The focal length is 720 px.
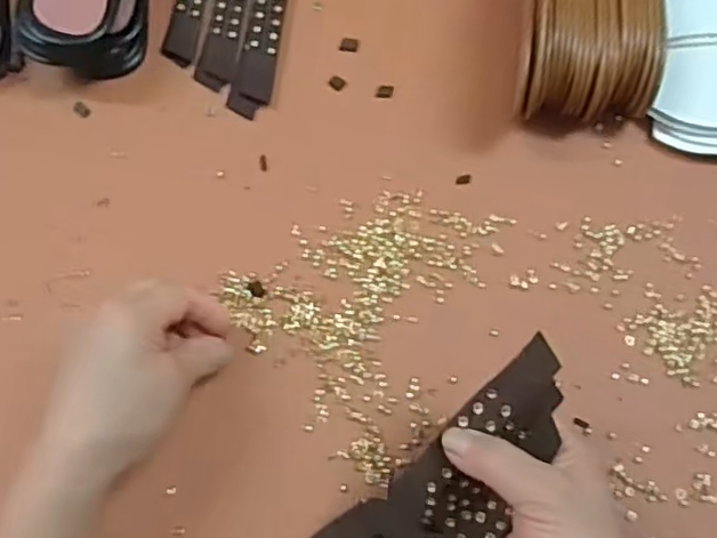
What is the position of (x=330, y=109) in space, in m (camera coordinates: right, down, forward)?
(-0.017, -0.097, 0.463)

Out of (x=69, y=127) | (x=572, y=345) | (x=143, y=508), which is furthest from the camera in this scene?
(x=69, y=127)

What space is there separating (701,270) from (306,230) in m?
0.232

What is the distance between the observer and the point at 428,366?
0.406 metres

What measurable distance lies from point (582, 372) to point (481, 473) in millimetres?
120

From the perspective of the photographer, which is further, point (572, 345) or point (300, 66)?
point (300, 66)

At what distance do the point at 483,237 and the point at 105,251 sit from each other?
8.83 inches

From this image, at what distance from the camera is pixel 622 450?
388 mm

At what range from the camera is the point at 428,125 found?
1.511 feet

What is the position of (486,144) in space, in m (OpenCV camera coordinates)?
(0.078, -0.074, 0.455)

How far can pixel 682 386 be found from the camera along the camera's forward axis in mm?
400

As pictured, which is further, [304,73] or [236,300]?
[304,73]

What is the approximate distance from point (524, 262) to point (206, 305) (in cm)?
18.5

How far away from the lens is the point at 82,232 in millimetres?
432

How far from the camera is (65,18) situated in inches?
16.70

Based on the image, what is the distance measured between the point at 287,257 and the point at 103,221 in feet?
0.372

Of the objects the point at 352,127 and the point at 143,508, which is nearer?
the point at 143,508

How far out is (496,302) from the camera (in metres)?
0.418

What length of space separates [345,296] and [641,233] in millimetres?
179

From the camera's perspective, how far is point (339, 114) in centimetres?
46.2

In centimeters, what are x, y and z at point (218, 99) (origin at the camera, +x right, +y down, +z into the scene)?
(-8.7, -10.3, 46.3)

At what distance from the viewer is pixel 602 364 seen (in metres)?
0.407

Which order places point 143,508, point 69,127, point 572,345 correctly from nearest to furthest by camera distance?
point 143,508 → point 572,345 → point 69,127
